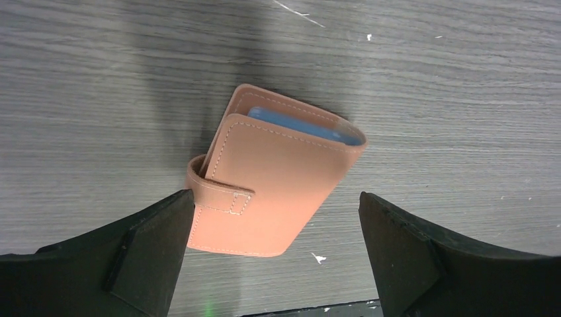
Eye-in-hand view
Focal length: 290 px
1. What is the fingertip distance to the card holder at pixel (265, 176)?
1.5 centimeters.
